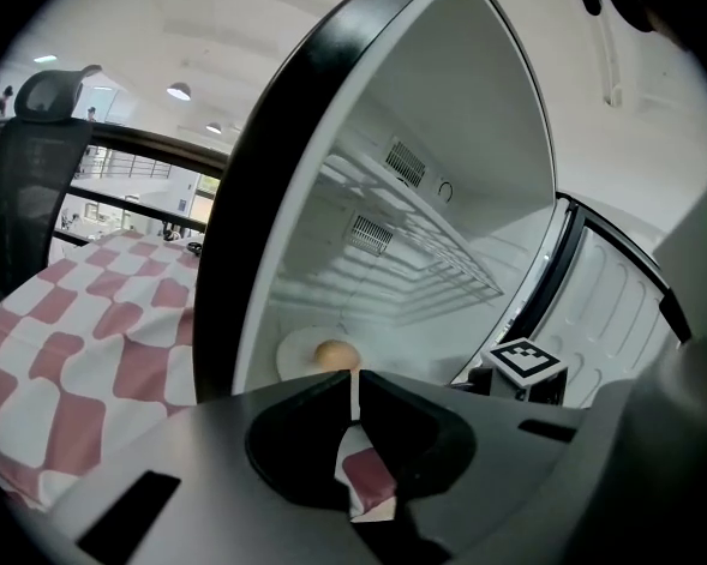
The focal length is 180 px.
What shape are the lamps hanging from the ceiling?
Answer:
They are dome-shaped.
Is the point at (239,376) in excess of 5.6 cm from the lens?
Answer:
yes
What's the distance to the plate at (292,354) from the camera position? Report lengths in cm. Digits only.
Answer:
21.7
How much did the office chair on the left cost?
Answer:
Can't tell from the photo.
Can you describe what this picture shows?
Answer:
A gripper is in front of an open white-lined fridge with a wire shelf and a roundish tan item on a white plate inside, next to a table with a pink and white checked cloth and a black office chair.
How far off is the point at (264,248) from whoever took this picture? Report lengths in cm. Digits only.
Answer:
6.1
